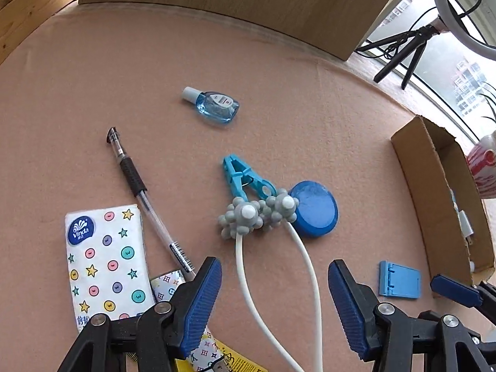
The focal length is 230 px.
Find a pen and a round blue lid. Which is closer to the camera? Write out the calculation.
Pen: at (138, 189), depth: about 14.2 cm
Round blue lid: at (314, 213), depth: about 19.1 cm
Depths: 14.2 < 19.1
Closer to the camera: pen
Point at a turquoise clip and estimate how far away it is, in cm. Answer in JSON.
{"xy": [244, 179], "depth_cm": 17.9}
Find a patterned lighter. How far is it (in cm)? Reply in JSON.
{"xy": [210, 359], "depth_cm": 11.7}
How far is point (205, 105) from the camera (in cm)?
19.0
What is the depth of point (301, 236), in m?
0.193
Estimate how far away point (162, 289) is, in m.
0.125
